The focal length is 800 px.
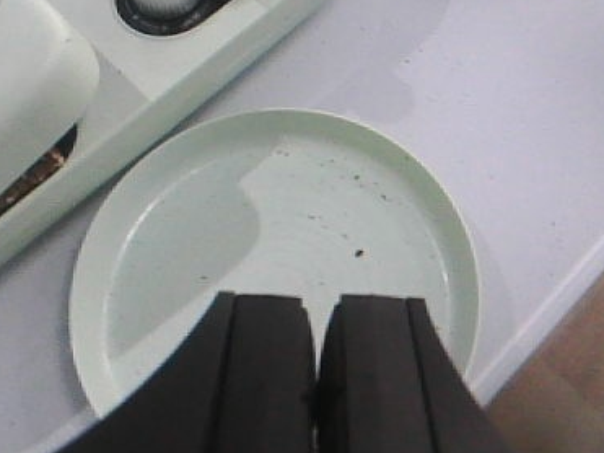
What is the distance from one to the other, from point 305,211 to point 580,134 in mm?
147

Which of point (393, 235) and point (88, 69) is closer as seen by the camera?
point (88, 69)

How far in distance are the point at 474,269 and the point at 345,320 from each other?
0.857 ft

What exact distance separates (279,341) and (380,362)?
0.045ft

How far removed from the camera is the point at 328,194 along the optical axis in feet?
1.298

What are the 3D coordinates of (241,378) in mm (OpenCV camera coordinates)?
(-7, 18, 95)

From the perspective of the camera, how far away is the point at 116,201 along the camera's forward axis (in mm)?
386

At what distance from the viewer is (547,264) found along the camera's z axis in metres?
0.379

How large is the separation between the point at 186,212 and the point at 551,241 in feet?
0.584

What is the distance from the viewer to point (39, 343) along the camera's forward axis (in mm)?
381

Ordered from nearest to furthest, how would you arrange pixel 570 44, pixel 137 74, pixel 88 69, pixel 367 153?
pixel 88 69 → pixel 137 74 → pixel 367 153 → pixel 570 44

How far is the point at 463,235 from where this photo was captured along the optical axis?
0.366m

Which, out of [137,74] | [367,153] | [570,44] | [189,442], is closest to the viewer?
[189,442]

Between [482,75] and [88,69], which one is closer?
[88,69]

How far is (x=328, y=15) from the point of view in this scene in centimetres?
44.6

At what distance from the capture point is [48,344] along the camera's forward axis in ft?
1.249

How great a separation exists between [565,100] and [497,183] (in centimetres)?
6.3

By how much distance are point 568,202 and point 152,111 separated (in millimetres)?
206

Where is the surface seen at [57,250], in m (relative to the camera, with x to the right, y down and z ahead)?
(-0.120, 0.011, 0.398)

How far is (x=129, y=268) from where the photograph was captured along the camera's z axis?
387 mm

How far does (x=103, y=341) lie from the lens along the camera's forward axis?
14.66 inches

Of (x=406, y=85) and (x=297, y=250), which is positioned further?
(x=406, y=85)

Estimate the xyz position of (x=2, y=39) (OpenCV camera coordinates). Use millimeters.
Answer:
(-114, -71, 305)
